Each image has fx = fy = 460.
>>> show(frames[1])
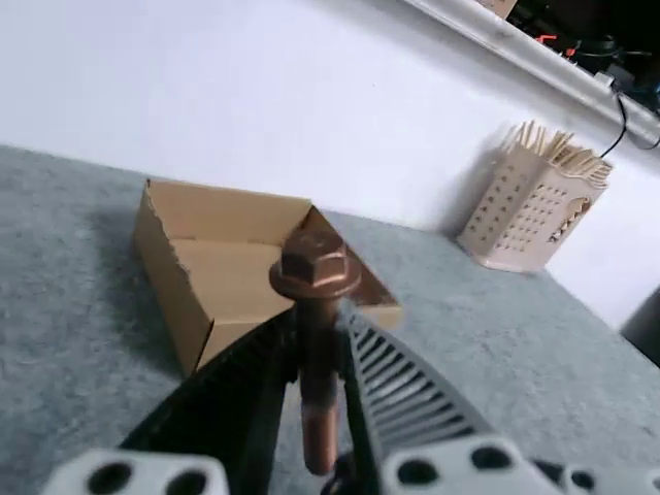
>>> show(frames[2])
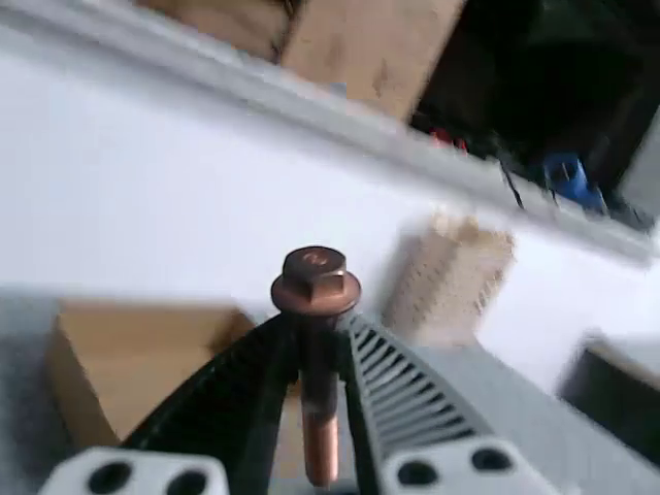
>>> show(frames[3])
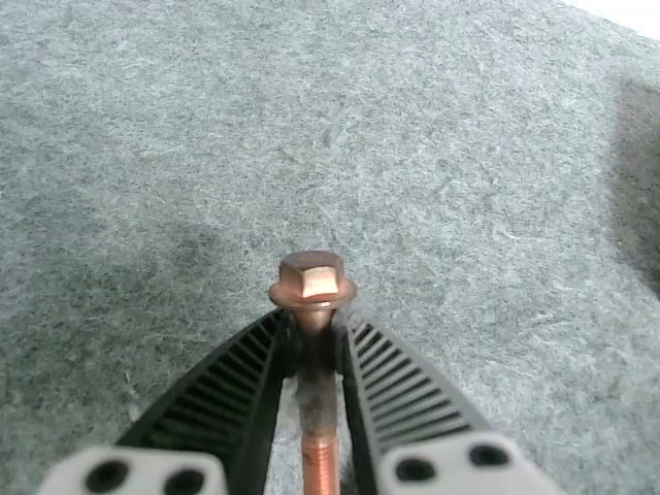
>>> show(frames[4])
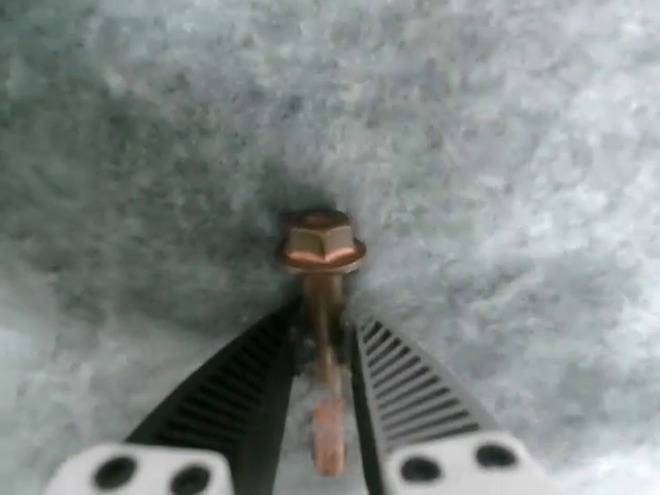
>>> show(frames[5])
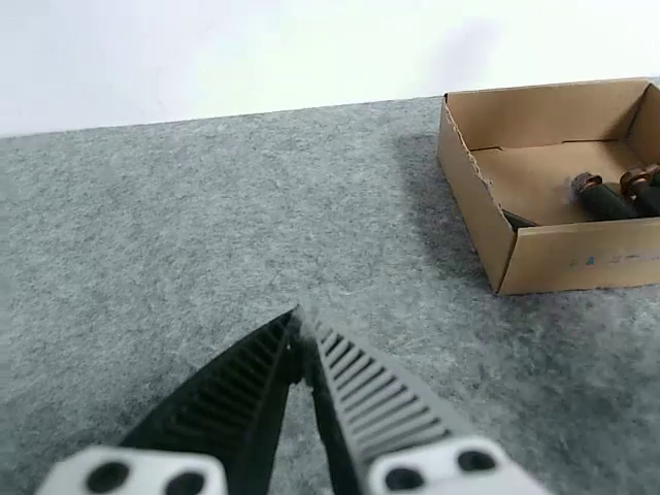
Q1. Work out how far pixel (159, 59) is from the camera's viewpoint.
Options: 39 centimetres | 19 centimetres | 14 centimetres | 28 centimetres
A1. 39 centimetres

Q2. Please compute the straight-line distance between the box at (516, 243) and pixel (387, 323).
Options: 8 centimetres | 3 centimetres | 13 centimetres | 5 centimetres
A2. 8 centimetres

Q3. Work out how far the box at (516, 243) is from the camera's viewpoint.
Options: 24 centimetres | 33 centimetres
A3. 24 centimetres

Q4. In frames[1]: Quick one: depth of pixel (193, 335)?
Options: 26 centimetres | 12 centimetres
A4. 26 centimetres

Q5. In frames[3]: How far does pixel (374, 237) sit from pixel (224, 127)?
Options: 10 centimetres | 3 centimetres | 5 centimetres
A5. 10 centimetres

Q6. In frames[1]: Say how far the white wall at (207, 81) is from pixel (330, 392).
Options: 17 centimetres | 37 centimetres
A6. 37 centimetres

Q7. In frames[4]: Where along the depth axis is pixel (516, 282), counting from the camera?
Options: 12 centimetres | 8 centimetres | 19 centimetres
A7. 12 centimetres

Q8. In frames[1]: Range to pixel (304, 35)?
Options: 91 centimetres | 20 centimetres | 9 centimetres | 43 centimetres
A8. 43 centimetres

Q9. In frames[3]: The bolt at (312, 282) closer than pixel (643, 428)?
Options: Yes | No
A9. Yes

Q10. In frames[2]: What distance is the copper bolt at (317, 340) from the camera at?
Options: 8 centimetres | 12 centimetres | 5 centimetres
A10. 12 centimetres

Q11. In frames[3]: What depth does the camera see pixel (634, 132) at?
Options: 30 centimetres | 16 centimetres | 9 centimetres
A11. 30 centimetres

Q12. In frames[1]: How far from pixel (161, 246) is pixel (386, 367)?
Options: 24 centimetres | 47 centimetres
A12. 24 centimetres

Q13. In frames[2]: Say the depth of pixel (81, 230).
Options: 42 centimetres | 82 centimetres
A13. 42 centimetres

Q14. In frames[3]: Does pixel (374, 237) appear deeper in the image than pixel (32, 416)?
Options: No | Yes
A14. Yes

